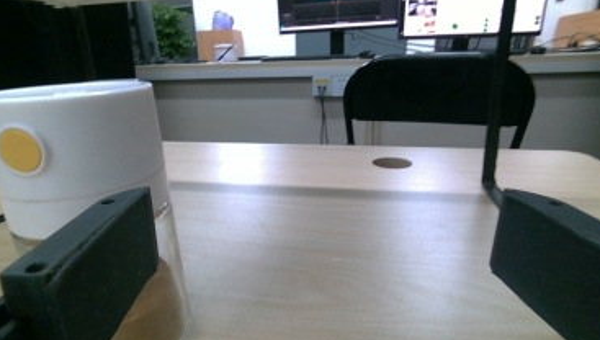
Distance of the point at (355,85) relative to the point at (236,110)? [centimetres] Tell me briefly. Around 84.8 cm.
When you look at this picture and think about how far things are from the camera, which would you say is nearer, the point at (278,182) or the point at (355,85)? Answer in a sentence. The point at (278,182) is closer.
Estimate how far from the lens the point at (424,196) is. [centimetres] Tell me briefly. About 35.3 cm from the camera.
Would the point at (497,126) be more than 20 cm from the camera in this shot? yes
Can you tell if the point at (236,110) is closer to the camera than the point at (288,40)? yes
